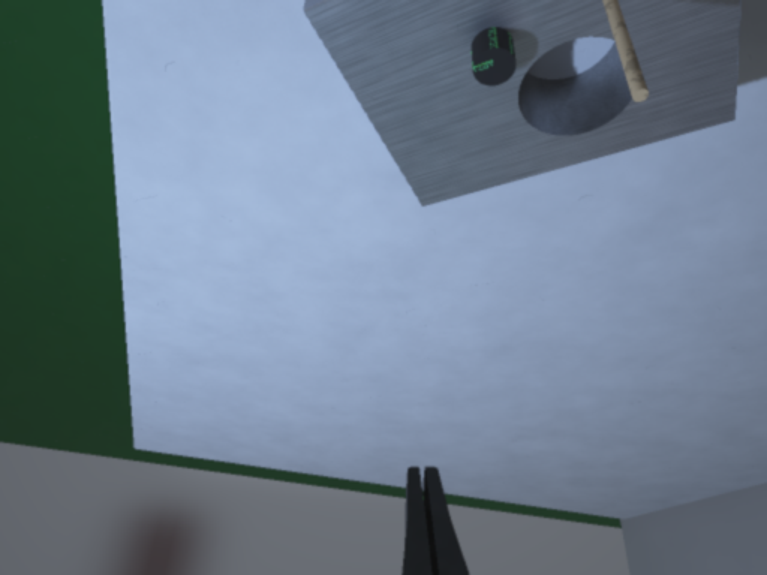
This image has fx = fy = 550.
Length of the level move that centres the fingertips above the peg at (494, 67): 4.1 cm
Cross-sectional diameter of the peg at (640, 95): 0.5 cm
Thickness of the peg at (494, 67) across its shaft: 1.8 cm
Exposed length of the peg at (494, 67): 1.5 cm
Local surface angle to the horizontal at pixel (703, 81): 0°
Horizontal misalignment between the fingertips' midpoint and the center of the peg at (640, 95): 6.9 cm
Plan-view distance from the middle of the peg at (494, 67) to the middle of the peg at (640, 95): 4.7 cm
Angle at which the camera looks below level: 34°
